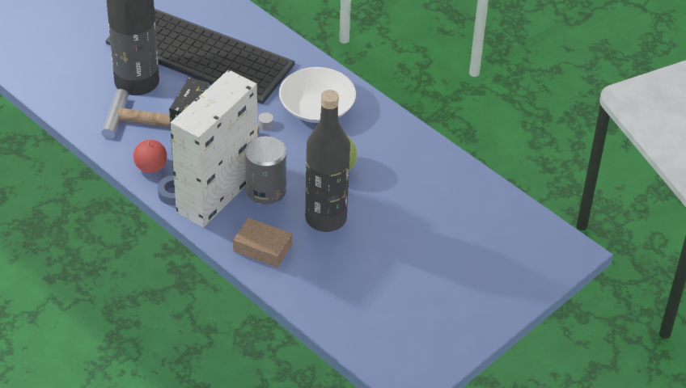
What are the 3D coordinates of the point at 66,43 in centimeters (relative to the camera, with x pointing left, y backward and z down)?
(55.1, -330.2, -30.1)

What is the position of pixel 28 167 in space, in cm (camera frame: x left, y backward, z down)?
(81.0, -426.9, -6.8)

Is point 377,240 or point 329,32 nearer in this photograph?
point 377,240

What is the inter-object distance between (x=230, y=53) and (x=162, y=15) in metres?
0.180

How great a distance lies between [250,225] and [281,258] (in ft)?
0.271

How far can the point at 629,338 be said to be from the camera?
12.938ft

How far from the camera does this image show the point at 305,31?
4665 millimetres

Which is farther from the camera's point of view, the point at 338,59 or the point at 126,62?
the point at 338,59

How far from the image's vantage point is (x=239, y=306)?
13.039 feet

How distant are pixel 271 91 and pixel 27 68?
0.485 m

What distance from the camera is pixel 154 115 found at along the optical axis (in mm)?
3133

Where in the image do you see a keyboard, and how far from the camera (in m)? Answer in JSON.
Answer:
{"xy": [215, 55], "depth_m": 3.270}

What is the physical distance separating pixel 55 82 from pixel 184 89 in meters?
0.381

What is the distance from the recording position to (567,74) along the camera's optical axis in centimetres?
457.2

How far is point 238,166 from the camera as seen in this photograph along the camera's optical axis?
2.986m

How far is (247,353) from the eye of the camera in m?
3.878

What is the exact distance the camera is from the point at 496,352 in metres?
2.808

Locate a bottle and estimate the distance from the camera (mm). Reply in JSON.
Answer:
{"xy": [327, 169], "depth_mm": 2859}

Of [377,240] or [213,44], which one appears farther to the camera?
[213,44]
